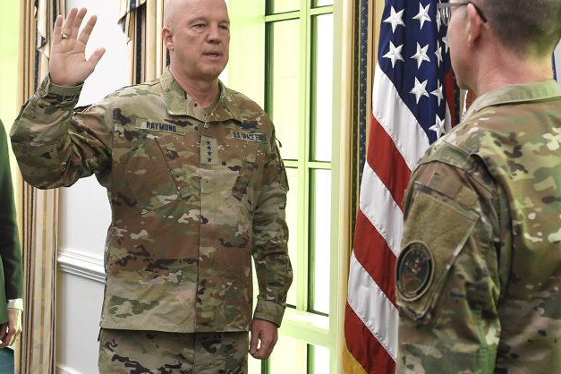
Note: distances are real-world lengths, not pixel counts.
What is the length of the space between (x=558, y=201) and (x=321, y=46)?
231cm

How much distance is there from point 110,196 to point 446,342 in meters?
1.24

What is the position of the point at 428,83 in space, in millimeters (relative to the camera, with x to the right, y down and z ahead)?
(433, -303, 2401)

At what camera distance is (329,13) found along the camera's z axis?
3340 mm

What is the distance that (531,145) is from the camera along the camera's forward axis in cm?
119

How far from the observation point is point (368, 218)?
96.2 inches

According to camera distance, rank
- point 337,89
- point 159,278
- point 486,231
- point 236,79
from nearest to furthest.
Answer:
point 486,231 → point 159,278 → point 337,89 → point 236,79

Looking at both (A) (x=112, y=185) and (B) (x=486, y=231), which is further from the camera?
(A) (x=112, y=185)

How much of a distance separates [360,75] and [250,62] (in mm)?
947

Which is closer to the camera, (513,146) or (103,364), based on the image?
(513,146)

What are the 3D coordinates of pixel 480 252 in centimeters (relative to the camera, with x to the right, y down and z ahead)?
(28, 9, 115)

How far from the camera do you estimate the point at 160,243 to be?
2.12 metres

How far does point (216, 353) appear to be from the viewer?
84.7 inches

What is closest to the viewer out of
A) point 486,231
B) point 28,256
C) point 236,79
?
point 486,231

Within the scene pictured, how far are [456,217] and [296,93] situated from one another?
94.5 inches

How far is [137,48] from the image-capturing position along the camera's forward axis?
372 centimetres

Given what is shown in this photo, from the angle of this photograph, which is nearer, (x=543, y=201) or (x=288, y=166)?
(x=543, y=201)

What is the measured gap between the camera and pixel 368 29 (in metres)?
2.69

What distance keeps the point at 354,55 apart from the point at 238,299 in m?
0.99

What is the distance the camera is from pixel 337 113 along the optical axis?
2968 millimetres

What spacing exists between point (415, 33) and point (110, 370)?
4.20ft

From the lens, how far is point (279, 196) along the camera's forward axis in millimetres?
2333

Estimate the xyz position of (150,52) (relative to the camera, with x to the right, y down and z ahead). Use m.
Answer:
(-0.57, -0.59, 3.59)
